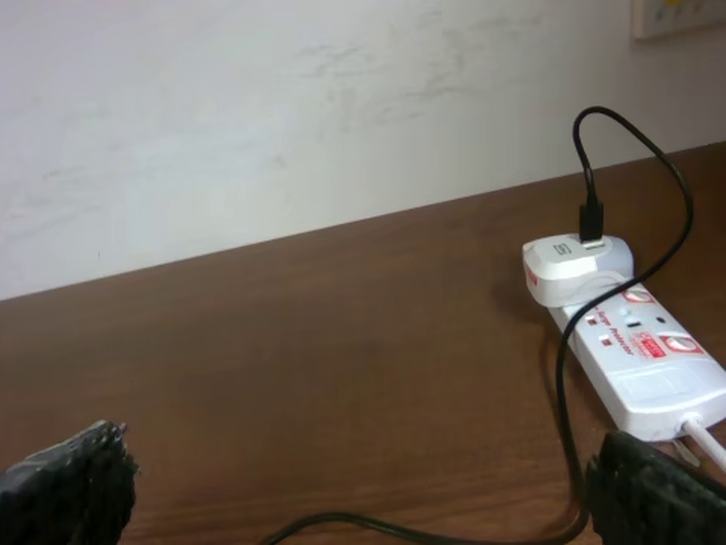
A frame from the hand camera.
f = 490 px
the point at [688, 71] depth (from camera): 22in
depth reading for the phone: no phone in this image
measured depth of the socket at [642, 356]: 12in
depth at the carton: carton not visible
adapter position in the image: [566, 265]
